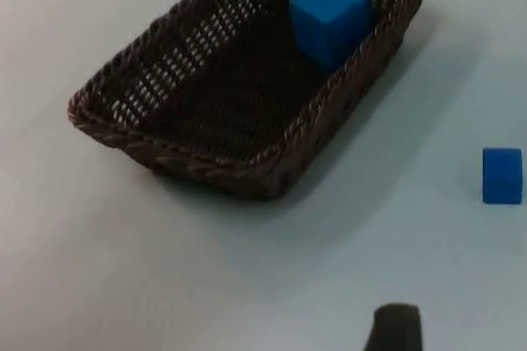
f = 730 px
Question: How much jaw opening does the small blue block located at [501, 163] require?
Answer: 0.028 m

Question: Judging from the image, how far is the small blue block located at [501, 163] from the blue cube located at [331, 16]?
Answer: 0.192 m

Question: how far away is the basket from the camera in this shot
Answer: 0.630 m

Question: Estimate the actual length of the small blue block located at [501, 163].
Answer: 0.040 m

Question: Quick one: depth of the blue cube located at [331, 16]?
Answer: 0.605 m

